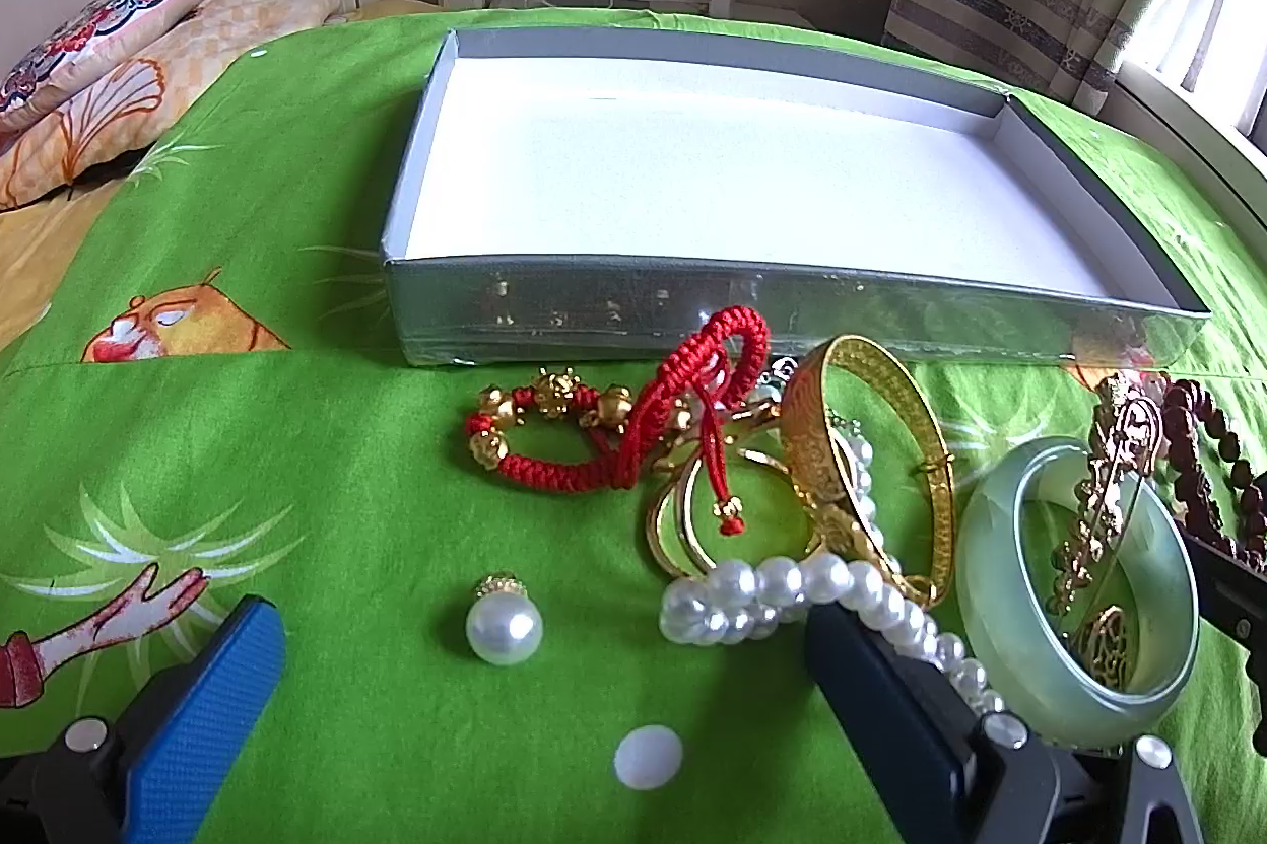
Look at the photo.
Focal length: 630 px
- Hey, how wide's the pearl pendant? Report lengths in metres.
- 0.014 metres
